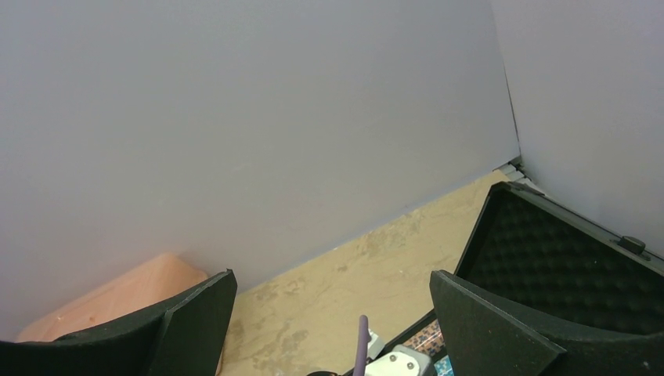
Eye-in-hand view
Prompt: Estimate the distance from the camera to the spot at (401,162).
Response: approx. 0.718m

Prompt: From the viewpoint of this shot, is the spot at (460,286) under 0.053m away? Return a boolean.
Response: false

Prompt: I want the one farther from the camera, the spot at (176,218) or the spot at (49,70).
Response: the spot at (176,218)

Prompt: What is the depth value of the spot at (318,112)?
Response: approx. 0.633m

